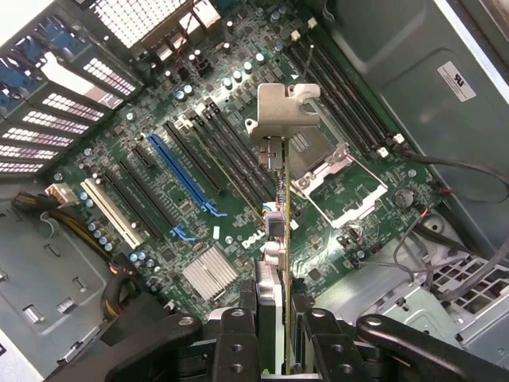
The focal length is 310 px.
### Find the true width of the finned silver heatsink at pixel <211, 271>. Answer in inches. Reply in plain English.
For the finned silver heatsink at pixel <211, 271>, the width is 1.8 in.

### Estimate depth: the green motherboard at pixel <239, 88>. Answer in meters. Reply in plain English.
The green motherboard at pixel <239, 88> is at a depth of 0.321 m.

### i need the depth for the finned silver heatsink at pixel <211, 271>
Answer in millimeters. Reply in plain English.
From where the picture was taken, the finned silver heatsink at pixel <211, 271> is about 324 mm away.

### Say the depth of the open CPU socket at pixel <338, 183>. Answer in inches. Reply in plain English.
The open CPU socket at pixel <338, 183> sits 12.9 in from the camera.

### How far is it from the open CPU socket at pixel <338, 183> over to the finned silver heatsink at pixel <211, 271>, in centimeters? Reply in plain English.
Between the open CPU socket at pixel <338, 183> and the finned silver heatsink at pixel <211, 271>, the distance is 16.1 cm.

